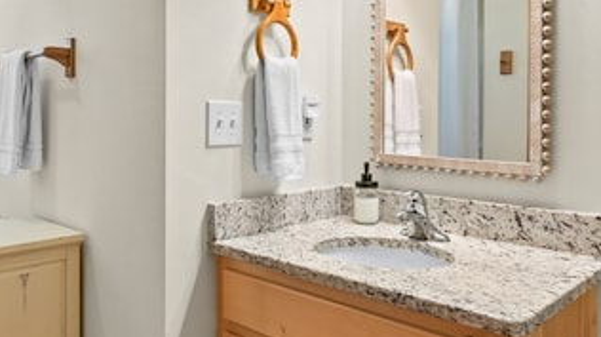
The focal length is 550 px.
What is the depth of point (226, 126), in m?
1.527
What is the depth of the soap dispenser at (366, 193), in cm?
169.7
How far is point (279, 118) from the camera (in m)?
1.576
